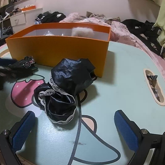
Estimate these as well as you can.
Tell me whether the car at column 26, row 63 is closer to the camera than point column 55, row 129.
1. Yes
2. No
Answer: 2
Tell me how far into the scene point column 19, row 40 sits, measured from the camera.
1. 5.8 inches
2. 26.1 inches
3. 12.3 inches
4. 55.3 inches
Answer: 1
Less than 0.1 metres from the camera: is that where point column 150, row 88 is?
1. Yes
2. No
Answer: 2
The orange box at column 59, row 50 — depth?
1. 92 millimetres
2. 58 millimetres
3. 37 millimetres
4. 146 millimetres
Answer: 4
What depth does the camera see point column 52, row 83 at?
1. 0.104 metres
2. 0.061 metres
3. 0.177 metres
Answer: 1
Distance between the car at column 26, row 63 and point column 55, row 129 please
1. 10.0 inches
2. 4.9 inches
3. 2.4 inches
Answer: 2
